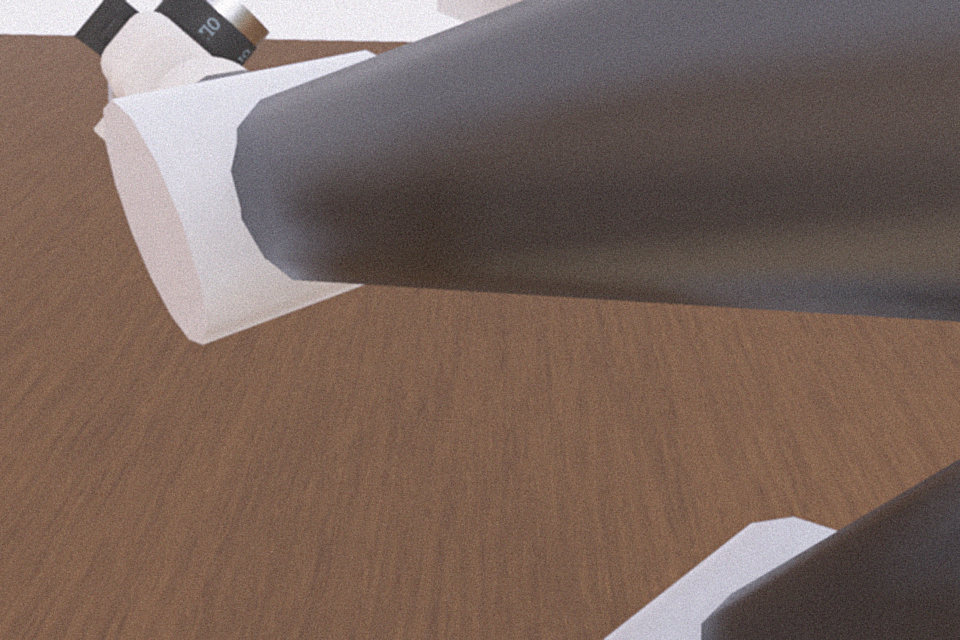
Operator: Depth of the surface at (825, 596) from the viewer?
Robot: around 0.187 meters
Operator: Let me check the distance from the surface at (621, 630) to the surface at (573, 489).
Robot: around 1.270 meters
Operator: Along the camera's depth axis, how much farther is the surface at (573, 489) than the surface at (621, 630)?
Robot: around 1.242 meters
Operator: Depth to the surface at (39, 193), please.
Robot: around 2.567 meters
